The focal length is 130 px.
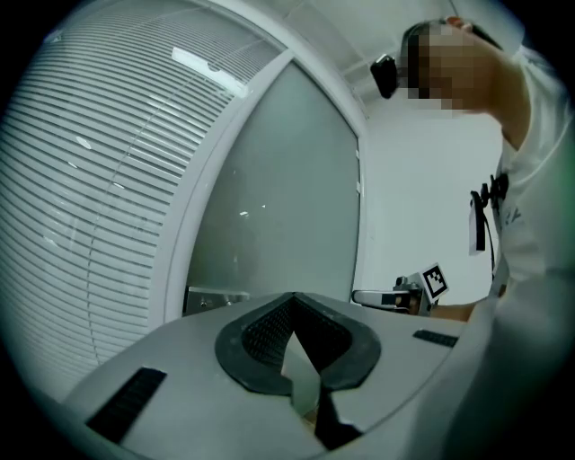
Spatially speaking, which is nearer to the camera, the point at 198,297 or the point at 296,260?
the point at 198,297

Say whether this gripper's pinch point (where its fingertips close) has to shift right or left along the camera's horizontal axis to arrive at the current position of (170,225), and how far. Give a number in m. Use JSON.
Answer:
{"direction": "left", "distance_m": 0.228}

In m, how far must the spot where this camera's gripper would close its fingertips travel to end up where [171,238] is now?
0.248

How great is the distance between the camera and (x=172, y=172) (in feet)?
0.701

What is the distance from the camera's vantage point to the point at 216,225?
312 millimetres

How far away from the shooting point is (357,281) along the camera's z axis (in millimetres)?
760

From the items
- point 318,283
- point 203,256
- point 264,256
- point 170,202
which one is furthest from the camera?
point 318,283

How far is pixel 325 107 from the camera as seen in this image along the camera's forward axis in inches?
28.01

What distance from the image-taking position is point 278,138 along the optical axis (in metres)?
0.455

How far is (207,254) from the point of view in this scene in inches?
11.65

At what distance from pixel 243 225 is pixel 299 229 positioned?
0.222m

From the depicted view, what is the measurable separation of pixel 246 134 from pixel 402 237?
1057 mm

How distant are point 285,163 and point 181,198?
0.368 meters

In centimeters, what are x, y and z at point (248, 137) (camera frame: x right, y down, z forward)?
(-12.6, -28.9, 37.3)

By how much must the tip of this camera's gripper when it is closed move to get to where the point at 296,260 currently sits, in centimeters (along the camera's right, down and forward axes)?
(2.0, 6.4, 38.1)

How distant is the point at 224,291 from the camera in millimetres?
312

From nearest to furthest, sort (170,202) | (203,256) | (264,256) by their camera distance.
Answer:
1. (170,202)
2. (203,256)
3. (264,256)

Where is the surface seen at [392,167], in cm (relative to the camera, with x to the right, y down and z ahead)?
(85.9, -50.3, 90.9)

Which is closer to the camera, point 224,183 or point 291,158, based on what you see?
point 224,183

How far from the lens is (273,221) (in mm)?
432

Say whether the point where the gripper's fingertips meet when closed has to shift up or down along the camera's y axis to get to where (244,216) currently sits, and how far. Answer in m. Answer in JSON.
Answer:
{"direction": "up", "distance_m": 0.085}

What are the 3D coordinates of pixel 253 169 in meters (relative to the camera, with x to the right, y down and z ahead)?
(-0.105, -0.180, 0.388)

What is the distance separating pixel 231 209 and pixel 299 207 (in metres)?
0.260

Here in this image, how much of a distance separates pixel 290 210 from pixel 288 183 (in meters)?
0.100

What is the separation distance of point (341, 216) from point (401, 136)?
1100mm

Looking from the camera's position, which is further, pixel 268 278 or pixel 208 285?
pixel 268 278

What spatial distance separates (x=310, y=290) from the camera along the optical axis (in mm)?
536
